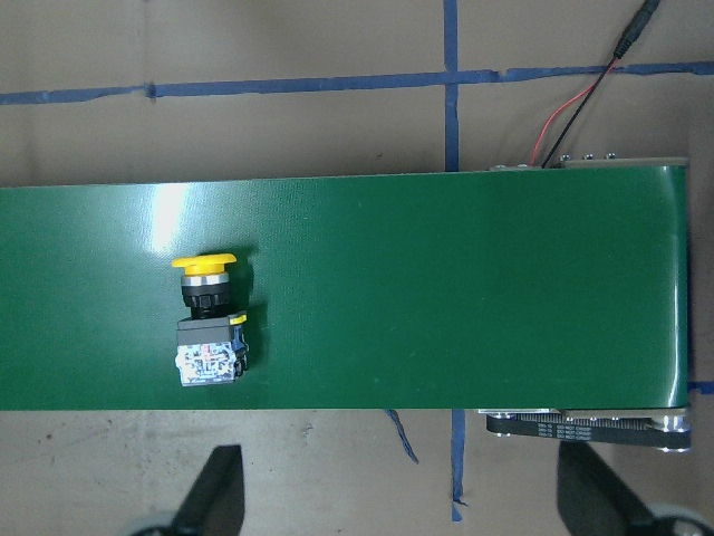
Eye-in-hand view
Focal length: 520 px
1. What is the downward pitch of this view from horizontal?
approximately 86 deg
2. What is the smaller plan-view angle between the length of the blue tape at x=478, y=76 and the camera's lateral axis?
approximately 1 deg
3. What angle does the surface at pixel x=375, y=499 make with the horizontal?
approximately 0 deg
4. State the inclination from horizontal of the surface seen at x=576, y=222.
approximately 1 deg
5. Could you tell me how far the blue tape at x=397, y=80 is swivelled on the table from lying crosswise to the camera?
approximately 1 deg
